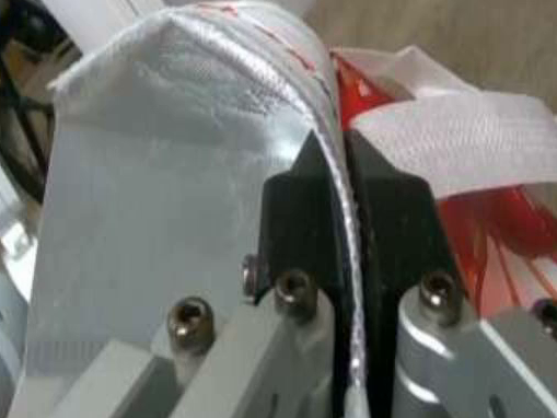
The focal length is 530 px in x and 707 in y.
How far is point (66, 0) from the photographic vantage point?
4.052 feet

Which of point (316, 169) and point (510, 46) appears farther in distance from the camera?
point (510, 46)

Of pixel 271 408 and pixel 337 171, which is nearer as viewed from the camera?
pixel 271 408

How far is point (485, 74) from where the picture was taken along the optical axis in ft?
2.918

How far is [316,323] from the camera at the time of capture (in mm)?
93

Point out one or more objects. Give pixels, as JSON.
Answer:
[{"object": "white strap handle", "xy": [465, 140]}]

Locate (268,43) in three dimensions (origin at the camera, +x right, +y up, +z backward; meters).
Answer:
(-0.003, 0.034, -0.142)

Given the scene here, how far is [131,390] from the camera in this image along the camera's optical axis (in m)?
0.077

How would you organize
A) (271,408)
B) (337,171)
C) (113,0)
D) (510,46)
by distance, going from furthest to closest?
(113,0) → (510,46) → (337,171) → (271,408)

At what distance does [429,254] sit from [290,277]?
0.027 meters

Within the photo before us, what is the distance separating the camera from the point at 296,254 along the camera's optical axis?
0.103 metres

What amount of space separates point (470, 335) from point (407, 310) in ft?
0.038

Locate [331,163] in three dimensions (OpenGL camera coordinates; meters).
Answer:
(0.012, 0.008, -0.117)

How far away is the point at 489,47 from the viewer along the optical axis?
0.916m

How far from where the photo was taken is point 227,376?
7.5 cm

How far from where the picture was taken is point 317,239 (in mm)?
107

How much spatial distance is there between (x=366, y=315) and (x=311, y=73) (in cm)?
5.7
